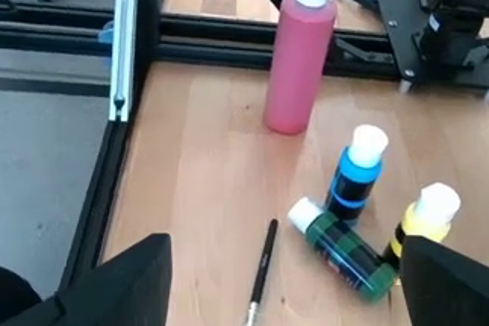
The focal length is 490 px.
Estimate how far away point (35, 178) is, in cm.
149.6
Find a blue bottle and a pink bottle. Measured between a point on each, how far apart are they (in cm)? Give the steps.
Blue bottle: at (361, 161), depth ≈ 38.3 cm
Pink bottle: at (306, 11), depth ≈ 41.9 cm
Gap in the image plane ≈ 13.4 cm
Depth gap = 41.9 − 38.3 = 3.6 cm
Straight-line distance = √(gap in the image plane² + depth gap²) = √(13.4² + 3.6²) = 13.9 cm
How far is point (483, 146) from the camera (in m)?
0.531
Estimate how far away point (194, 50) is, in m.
0.574
